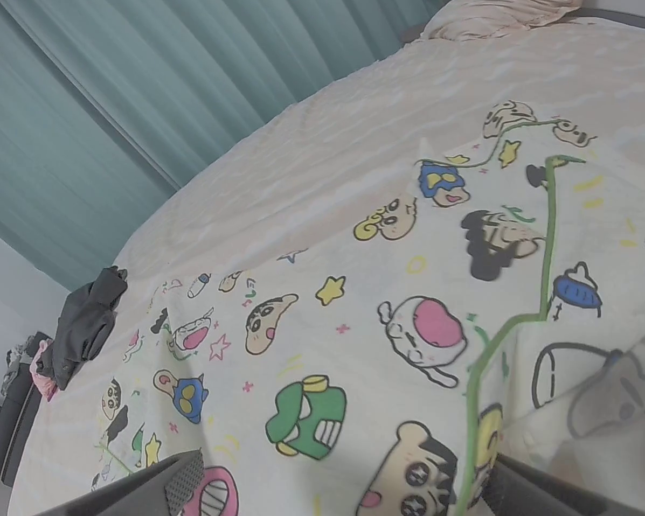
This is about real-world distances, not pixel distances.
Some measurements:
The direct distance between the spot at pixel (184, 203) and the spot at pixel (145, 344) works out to 66.9 cm.
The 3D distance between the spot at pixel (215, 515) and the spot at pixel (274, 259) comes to 18.5 cm.
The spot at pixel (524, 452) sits 6.5 cm from the camera.
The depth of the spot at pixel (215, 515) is 9.9 cm.
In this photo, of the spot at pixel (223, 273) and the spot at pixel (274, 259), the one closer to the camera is the spot at pixel (274, 259).
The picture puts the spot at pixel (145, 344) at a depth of 27.4 cm.
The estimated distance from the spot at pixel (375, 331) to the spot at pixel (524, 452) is 8.4 cm.
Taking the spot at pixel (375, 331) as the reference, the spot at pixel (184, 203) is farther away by 70.6 cm.
